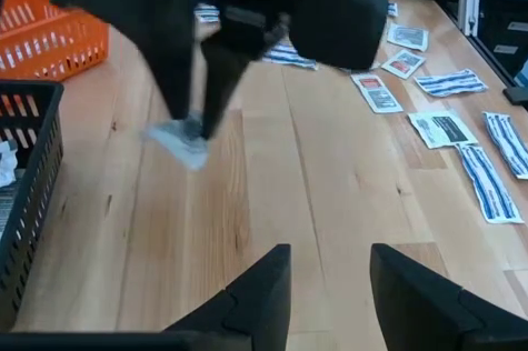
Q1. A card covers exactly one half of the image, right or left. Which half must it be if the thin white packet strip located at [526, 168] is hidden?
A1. right

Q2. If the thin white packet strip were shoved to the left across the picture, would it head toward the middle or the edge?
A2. the middle

